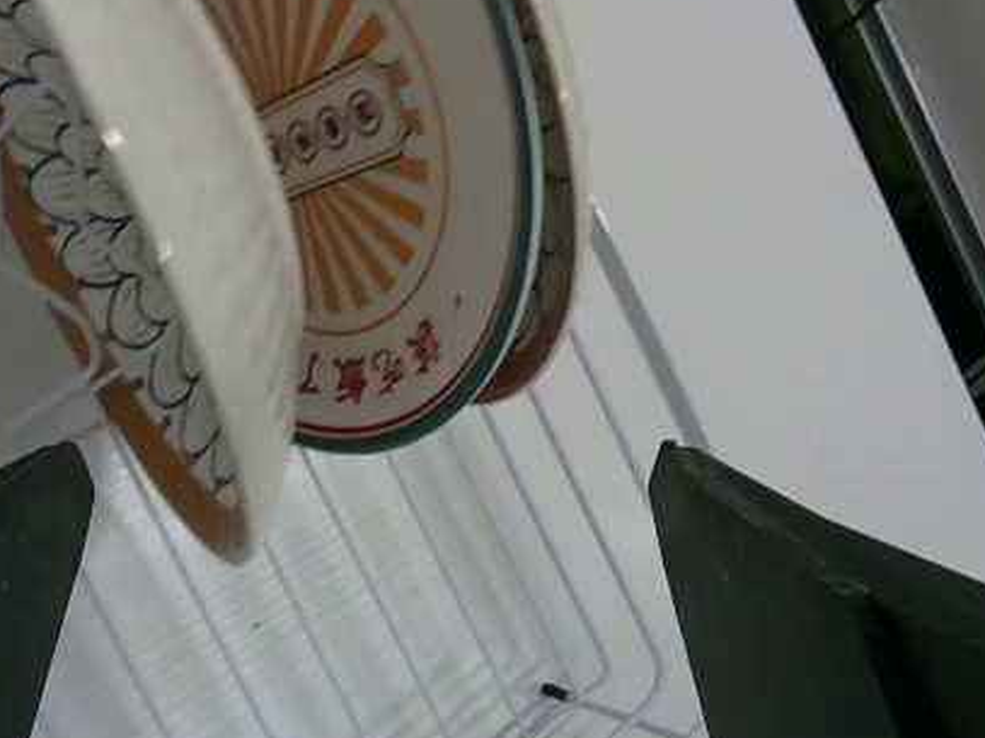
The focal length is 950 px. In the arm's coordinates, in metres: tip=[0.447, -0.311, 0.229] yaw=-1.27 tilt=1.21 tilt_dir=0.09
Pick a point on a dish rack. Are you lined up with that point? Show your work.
Dish rack: pixel (407, 722)
Going straight down, the gripper lands at: (256, 502)
Gap right in the image ≈ 0.129 m
Gap up in the image ≈ -0.062 m
Image right, in the arm's axes = (cos(yaw), sin(yaw)) = (cos(-1.27), sin(-1.27)) = (0.296, -0.955)
Image up, in the arm's axes = (-sin(yaw), cos(yaw)) = (0.955, 0.296)
Move = gap right × image right + gap up × image up = 0.129 × (0.296, -0.955) + (-0.062) × (0.955, 0.296) = (-0.021, -0.142) m
Target = tip + move = (0.447, -0.311) + (-0.021, -0.142) = (0.426, -0.453) m
Length of the move = √((-0.021)² + (-0.142)²) = 0.144 m
Lined up (within 0.02 m)? 0.144 ≥ 0.02, so no
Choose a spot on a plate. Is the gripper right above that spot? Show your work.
Plate: pixel (148, 221)
Going straight down, the gripper lands at: (256, 502)
Gap right in the image ≈ -0.034 m
Gap up in the image ≈ 0.038 m
Image right, in the arm's axes = (cos(yaw), sin(yaw)) = (cos(-1.27), sin(-1.27)) = (0.296, -0.955)
Image up, in the arm's axes = (-sin(yaw), cos(yaw)) = (0.955, 0.296)
Move = gap right × image right + gap up × image up = -0.034 × (0.296, -0.955) + 0.038 × (0.955, 0.296) = (0.026, 0.044) m
Target = tip + move = (0.447, -0.311) + (0.026, 0.044) = (0.473, -0.267) m
Length of the move = √(0.026² + 0.044²) = 0.051 m
Lined up (within 0.02 m)? 0.051 ≥ 0.02, so no
